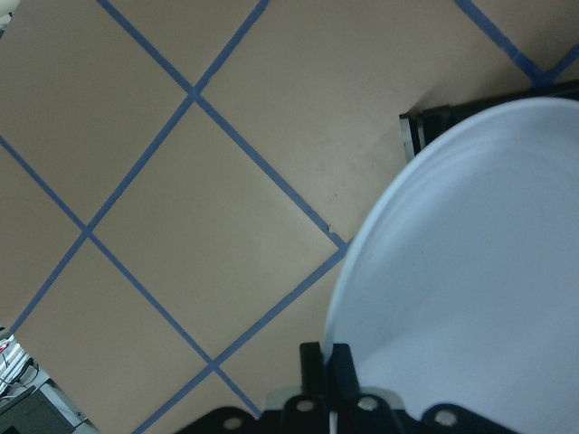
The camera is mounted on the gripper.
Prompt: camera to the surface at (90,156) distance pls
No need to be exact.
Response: 51 cm

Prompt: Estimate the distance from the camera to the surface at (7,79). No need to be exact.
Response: 52 cm

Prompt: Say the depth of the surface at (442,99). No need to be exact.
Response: 39 cm

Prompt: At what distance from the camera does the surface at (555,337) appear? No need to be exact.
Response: 21 cm

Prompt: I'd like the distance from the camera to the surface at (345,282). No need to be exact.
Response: 15 cm

